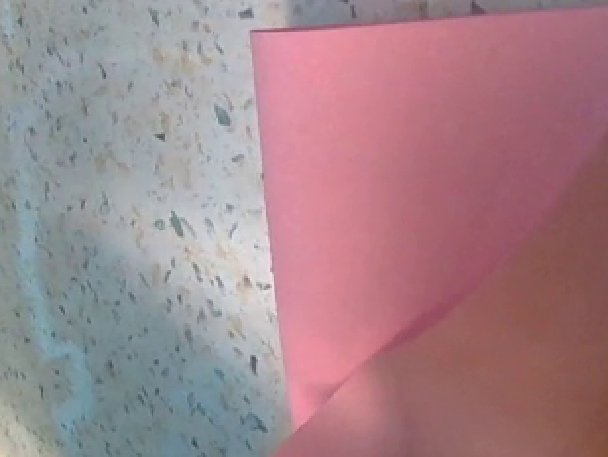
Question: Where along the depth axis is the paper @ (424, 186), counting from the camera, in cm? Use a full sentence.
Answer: Seen from the camera, the paper @ (424, 186) lies at a depth of 9 centimeters.

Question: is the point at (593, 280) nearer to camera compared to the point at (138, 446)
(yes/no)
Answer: Yes

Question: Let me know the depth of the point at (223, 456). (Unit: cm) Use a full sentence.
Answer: The estimated depth of the point at (223, 456) from the camera is 15 centimeters.

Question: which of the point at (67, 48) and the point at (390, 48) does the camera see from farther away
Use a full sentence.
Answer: Between the point at (67, 48) and the point at (390, 48), the greater distance from the camera belongs to the point at (67, 48).

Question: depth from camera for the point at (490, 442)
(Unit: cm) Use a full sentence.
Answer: The point at (490, 442) sits 9 centimeters from the camera.

